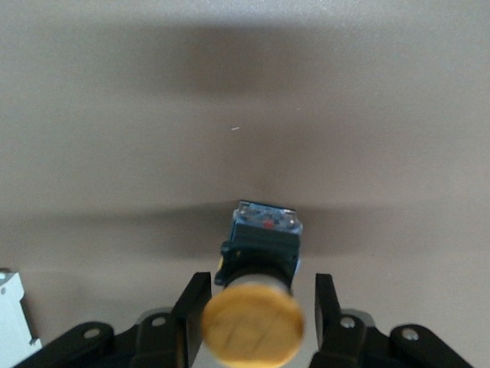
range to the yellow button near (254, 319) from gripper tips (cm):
4.4
